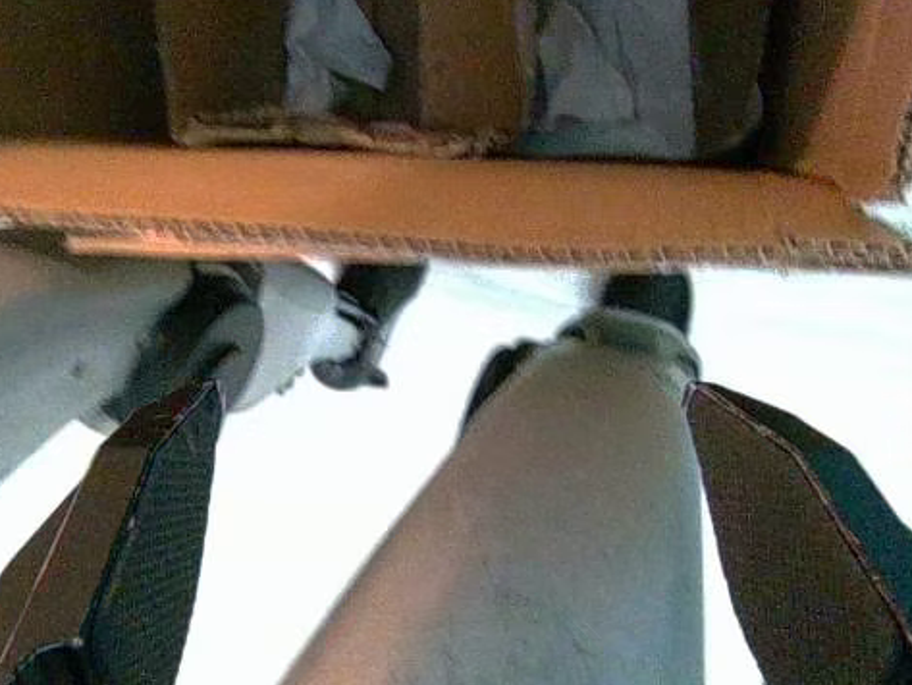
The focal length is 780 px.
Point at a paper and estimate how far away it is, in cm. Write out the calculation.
Location: (334, 49)
Endpoints: (286, 42), (380, 42)
Apparent span = 380 - 286 = 94 px
Real span ≈ 5.7 cm
Depth = focal length * real span / apparent span = 780 * 5.7 / 94 = 47.3 cm
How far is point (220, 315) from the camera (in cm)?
29.8
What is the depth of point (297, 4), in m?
0.461
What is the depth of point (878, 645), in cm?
6.8
